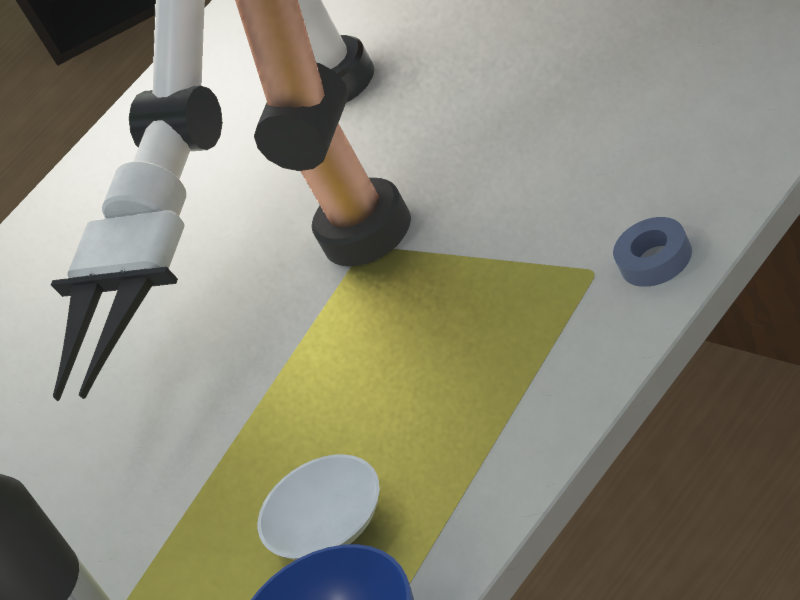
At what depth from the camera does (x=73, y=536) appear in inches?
81.77

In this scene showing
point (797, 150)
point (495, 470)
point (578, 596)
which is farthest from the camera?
point (578, 596)

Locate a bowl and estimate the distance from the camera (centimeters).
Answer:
(319, 506), 197.4 centimeters

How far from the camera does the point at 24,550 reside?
1.744 meters

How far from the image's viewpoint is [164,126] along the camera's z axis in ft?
7.014

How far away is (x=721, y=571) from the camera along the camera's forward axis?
2.600m

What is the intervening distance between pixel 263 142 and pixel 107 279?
0.179 m

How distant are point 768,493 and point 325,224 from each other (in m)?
0.715

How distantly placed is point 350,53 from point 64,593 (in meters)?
0.765

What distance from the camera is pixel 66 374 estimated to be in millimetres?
2033

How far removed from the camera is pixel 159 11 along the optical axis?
2.160 meters

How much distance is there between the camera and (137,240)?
2.070 meters

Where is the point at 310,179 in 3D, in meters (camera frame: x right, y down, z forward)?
(-0.078, -0.106, 2.139)

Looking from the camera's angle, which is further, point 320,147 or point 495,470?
point 320,147

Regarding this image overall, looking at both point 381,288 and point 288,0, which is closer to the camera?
point 288,0

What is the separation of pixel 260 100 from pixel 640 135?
453 millimetres

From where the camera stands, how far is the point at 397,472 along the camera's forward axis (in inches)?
77.62

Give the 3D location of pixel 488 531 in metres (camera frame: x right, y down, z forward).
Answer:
(0.068, 0.179, 1.885)
